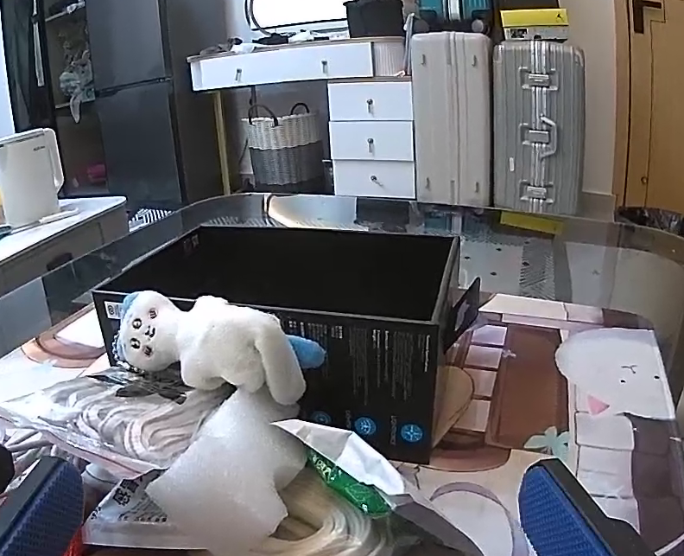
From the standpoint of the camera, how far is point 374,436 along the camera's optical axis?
236 mm

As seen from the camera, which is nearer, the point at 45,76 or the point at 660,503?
the point at 660,503

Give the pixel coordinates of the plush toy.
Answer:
(221, 348)

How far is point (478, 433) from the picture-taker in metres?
0.255

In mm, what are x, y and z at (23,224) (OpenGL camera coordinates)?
(-755, 141, -1101)

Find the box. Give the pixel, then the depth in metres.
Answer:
[364, 393], 0.229 metres

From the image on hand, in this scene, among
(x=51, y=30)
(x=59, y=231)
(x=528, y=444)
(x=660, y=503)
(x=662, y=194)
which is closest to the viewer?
(x=660, y=503)

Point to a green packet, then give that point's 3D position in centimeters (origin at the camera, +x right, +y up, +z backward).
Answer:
(347, 469), at (0.3, -6.8, -18.1)

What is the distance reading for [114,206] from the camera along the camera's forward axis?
3.916ft

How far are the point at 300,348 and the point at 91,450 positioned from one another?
0.093m

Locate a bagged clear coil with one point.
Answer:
(321, 547)

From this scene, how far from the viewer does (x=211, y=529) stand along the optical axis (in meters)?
0.143

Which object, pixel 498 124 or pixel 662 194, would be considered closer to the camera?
pixel 498 124

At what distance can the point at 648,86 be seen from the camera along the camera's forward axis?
6.491 ft

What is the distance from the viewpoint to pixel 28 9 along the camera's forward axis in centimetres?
237.2

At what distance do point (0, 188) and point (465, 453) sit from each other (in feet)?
4.120

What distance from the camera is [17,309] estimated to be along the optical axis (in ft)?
1.396

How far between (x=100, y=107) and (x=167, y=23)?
599 mm

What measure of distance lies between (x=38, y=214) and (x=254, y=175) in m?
1.344

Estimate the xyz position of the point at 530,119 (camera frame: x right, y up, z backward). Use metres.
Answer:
(0.688, 0.578, -1.786)

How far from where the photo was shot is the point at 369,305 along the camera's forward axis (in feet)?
1.116
